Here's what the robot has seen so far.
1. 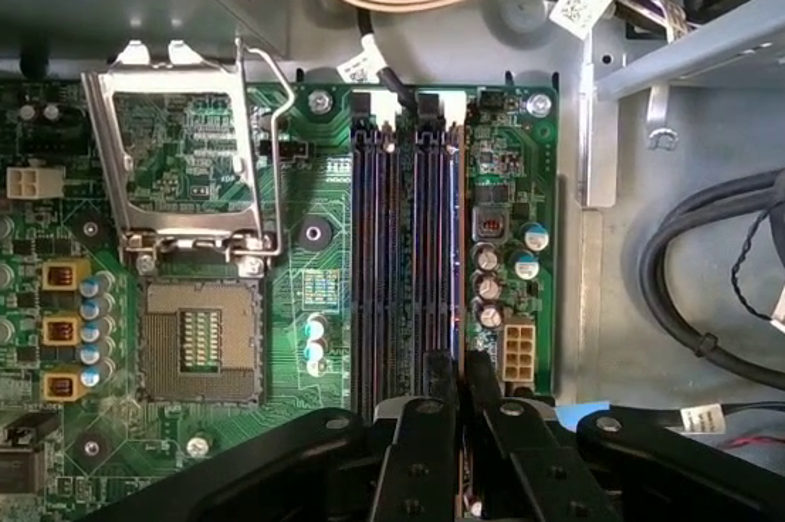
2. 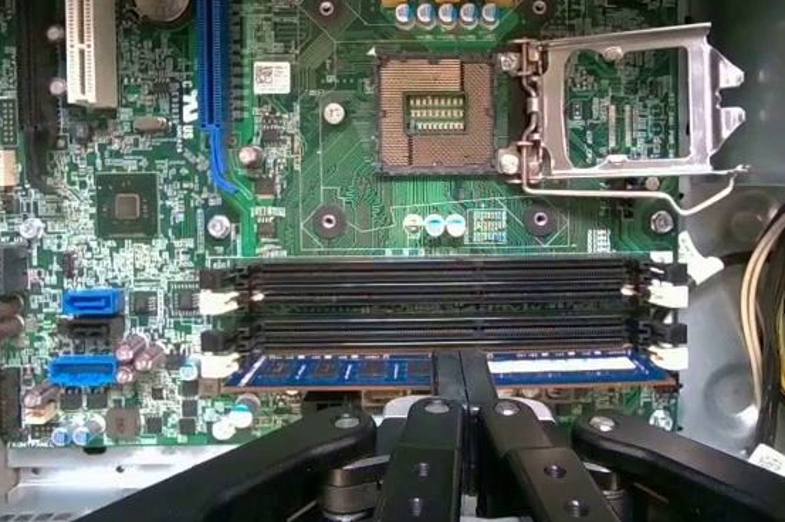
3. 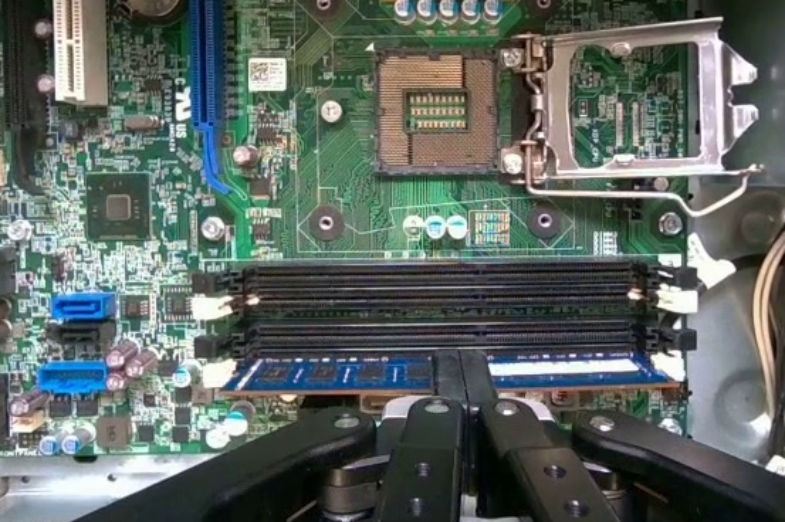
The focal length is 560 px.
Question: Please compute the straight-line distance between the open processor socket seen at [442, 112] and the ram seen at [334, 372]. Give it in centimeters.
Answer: 9.3cm

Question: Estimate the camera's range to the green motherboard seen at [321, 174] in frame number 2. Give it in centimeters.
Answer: 20.0cm

